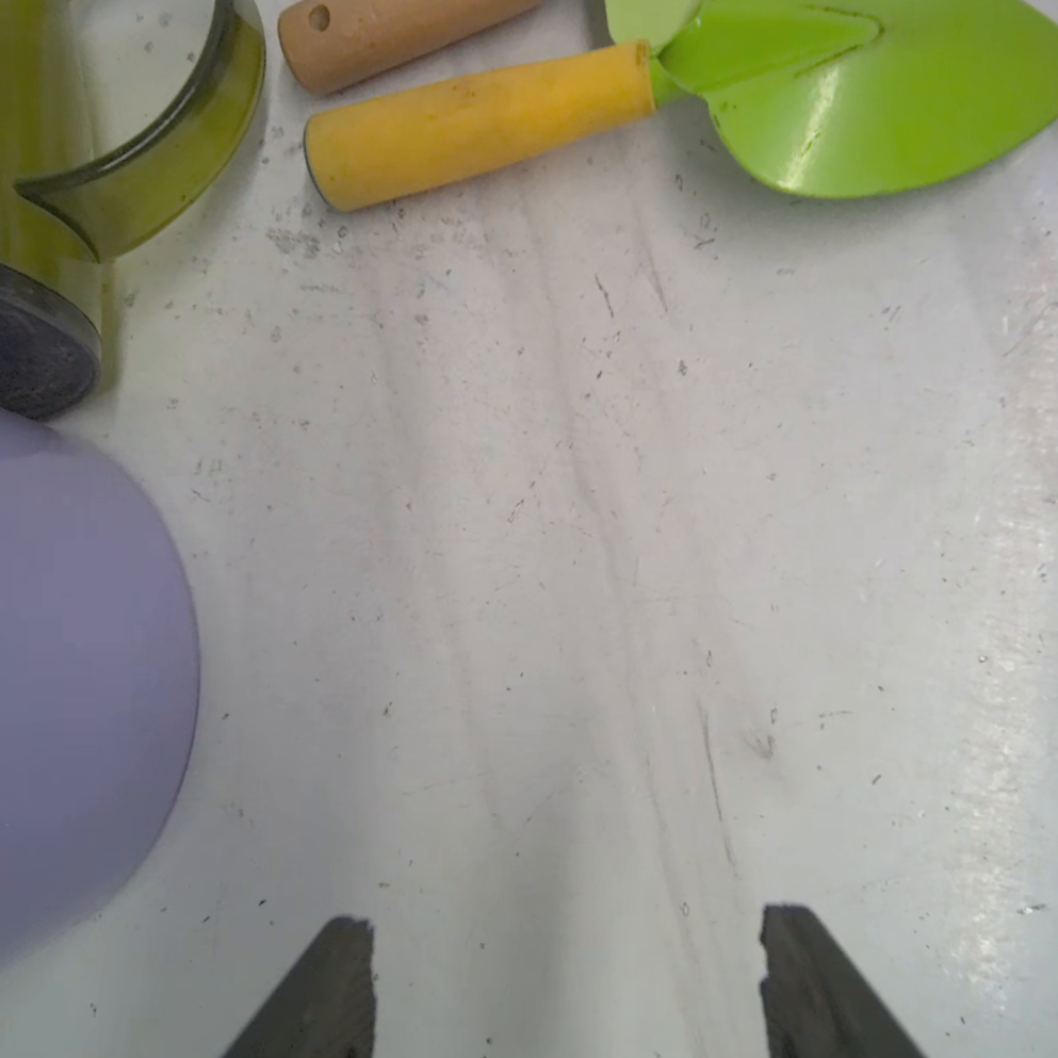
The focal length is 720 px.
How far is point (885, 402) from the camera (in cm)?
18.8
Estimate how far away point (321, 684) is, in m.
0.212
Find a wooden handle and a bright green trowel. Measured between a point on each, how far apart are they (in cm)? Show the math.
Wooden handle: at (389, 147), depth ≈ 19.4 cm
Bright green trowel: at (872, 71), depth ≈ 17.3 cm
Gap across the image ≈ 12.1 cm
Depth gap = 19.4 - 17.3 = 2.1 cm
Distance = √(gap across the image² + depth gap²) = √(12.1² + 2.1²) = 12.3 cm
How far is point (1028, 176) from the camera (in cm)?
18.5
